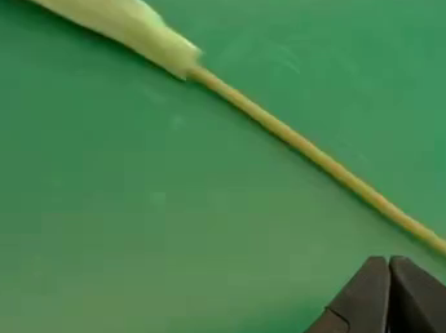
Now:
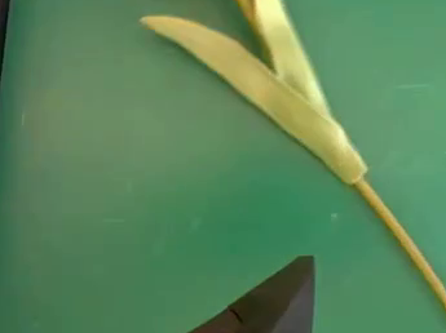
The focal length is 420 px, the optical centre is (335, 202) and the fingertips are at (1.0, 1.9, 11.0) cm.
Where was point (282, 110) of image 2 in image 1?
out of view
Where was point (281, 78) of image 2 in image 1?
out of view
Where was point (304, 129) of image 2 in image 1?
[93, 10]
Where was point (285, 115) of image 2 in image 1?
out of view
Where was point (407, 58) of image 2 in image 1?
out of view
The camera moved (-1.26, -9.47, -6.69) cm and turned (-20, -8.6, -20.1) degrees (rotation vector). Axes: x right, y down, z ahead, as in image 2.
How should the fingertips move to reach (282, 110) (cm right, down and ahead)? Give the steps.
In image 1: out of view, so can't triangulate
Depth ≈ 17.3 cm
Right of the camera = (x - centre x) · depth / focal length = (282 - 335) · 17.3 / 420 = -2.2 cm
Down from the camera = (y - centre y) · depth / focal length = (110 - 202) · 17.3 / 420 = -3.8 cm
Offset = (right, down, depth) - fingertips = (-2.2, -3.8, 17.3) - (1.0, 1.9, 11.0) = (-3.2, -5.7, 6.3) cm
Would closing now pinch that exact spot? no
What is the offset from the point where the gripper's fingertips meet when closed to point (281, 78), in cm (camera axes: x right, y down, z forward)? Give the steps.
In image 1: out of view, so can't triangulate
Depth ≈ 17.0 cm
Right of the camera = (x - centre x) · depth / focal length = (281 - 335) · 17.0 / 420 = -2.2 cm
Down from the camera = (y - centre y) · depth / focal length = (78 - 202) · 17.0 / 420 = -5.0 cm
Offset = (right, down, depth) - fingertips = (-2.2, -5.0, 17.0) - (1.0, 1.9, 11.0) = (-3.2, -6.9, 6.0) cm
Would closing now pinch that exact spot? no
